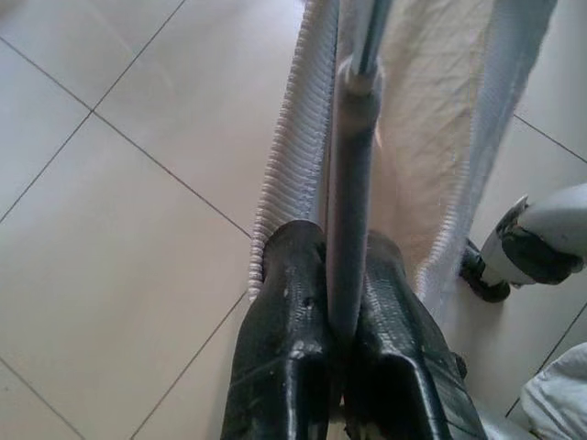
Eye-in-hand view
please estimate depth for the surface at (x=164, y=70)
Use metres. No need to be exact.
0.88 m

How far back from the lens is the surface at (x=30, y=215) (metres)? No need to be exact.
0.86 m

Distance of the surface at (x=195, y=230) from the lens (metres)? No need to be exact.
0.82 m

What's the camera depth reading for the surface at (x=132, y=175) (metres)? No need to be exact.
0.85 m

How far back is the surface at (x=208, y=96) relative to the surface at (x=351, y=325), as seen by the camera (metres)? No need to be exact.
0.80 m

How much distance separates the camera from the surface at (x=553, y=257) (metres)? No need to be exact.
0.44 m

